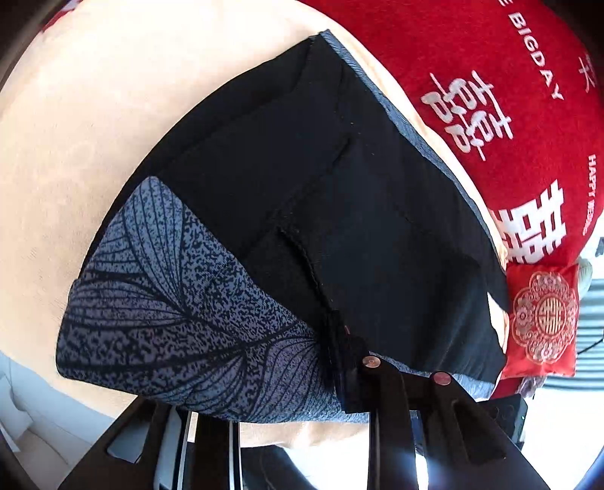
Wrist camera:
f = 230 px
how far is pixel (x=402, y=170) from pixel (x=396, y=143) in real life
Tell me briefly.
Approximately 0.039 m.

Pixel (x=316, y=293) to pixel (x=399, y=360), how far? Tell me briefly.
approx 0.123 m

please estimate depth for pixel (x=316, y=293)
Tell me briefly.
Looks like 0.138 m.

Pixel (x=344, y=295) — depth? Tell me briefly.
Depth: 0.153 m.

What's the depth to pixel (x=399, y=360)? Answer in a sentence.
The depth is 0.189 m.

depth check: pixel (x=367, y=194) beyond pixel (x=402, y=170)? Write 1 for yes and 0 for no.
0

From the camera's point of view, is pixel (x=346, y=245) more than 0.3 m away? Write 1 for yes and 0 for no.
0

Now find how far pixel (x=367, y=194) is from pixel (x=346, y=245). Tell me briefly.
Looks like 0.050 m.

